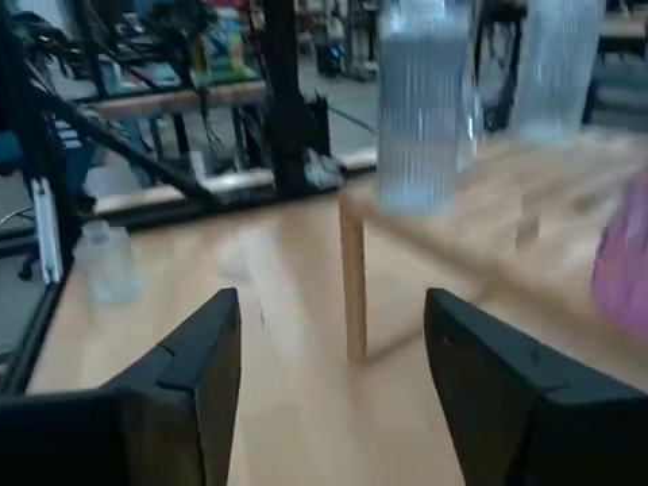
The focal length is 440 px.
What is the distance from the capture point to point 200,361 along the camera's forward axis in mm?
70

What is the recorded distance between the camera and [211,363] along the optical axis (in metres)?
0.070

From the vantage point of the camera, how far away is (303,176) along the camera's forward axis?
0.745 metres

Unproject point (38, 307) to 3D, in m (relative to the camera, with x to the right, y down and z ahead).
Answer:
(-0.347, 0.078, 0.512)

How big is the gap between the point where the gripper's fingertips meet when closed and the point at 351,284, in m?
0.254

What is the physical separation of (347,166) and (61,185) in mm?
473

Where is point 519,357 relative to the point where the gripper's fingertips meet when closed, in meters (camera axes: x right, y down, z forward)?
(0.026, -0.001, -0.039)

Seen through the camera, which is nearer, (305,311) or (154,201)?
(305,311)

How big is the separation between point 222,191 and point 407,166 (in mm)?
521

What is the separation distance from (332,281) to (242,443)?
229mm

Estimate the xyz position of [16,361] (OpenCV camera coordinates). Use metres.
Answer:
(-0.310, 0.119, 0.423)

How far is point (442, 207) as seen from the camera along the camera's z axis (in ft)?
0.963

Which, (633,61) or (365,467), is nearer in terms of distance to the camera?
(365,467)

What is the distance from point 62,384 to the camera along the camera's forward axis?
0.400m

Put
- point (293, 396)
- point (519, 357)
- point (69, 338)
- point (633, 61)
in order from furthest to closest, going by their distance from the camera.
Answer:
point (633, 61) > point (69, 338) > point (293, 396) > point (519, 357)

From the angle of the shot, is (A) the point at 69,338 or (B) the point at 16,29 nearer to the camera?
(A) the point at 69,338

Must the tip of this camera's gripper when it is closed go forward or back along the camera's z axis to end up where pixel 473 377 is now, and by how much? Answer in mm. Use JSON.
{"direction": "back", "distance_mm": 32}

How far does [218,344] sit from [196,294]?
1.509 feet

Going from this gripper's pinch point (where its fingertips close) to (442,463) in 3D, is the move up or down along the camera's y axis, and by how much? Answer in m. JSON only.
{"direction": "down", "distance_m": 0.139}

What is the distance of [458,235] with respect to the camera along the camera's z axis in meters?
0.264

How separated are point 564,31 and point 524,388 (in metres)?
0.386

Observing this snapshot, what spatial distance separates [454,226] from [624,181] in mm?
142

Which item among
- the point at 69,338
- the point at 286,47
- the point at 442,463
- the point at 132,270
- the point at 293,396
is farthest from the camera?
the point at 286,47

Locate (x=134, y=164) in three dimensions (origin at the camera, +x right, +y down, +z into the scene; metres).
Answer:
(-0.291, -0.121, 0.657)

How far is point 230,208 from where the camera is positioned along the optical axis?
0.716m

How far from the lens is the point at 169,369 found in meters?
0.068

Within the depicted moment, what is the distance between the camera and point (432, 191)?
0.940ft
